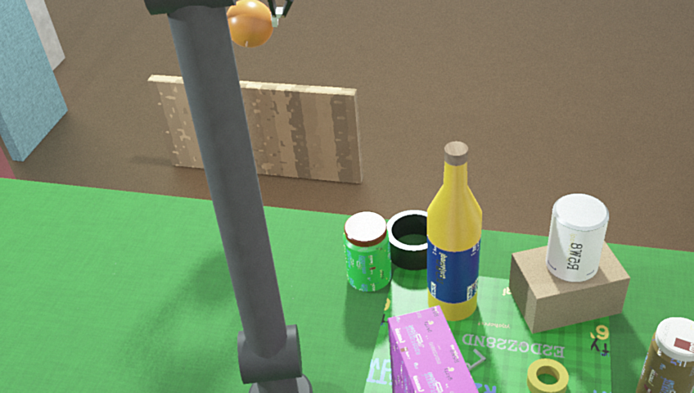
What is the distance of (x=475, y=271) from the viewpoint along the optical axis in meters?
1.079

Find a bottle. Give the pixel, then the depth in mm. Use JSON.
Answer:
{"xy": [453, 240], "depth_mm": 1019}

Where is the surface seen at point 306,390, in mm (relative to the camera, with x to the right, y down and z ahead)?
(-55, 265, 1018)

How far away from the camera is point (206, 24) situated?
66.1 centimetres

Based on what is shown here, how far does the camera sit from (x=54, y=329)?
46.45 inches

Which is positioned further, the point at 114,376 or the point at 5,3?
the point at 5,3

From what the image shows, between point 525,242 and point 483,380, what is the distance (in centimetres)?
28.7

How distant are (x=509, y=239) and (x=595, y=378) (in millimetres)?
291

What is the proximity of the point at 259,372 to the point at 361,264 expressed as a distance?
0.275 m

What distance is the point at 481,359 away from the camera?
107.1 centimetres

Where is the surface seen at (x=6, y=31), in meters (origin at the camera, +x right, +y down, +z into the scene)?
(-1.212, -0.586, 2.651)

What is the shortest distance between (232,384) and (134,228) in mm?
404

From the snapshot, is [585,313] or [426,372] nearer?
[426,372]

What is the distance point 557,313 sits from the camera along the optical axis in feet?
3.558

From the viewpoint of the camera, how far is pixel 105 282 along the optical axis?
4.094ft

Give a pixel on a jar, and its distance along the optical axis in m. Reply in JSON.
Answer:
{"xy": [367, 251], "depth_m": 1.123}

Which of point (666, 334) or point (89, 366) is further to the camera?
point (89, 366)

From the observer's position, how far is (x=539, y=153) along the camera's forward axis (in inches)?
103.22

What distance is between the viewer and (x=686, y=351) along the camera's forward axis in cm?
89.6
